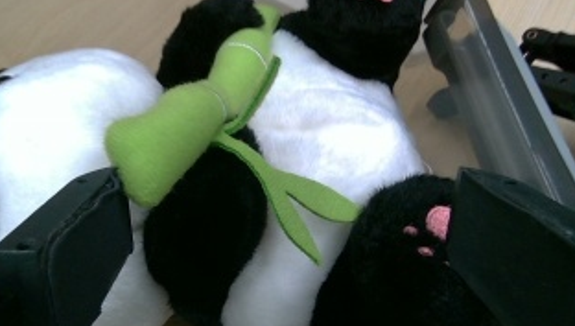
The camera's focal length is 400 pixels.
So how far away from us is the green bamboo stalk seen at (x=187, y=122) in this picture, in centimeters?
11.9 cm
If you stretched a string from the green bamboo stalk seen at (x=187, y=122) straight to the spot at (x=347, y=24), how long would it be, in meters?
0.075 m
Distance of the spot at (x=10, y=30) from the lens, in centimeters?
28.1 cm
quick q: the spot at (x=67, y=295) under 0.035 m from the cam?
nope
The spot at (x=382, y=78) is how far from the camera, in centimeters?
16.7 cm
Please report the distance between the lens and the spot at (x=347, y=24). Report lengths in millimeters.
154 mm
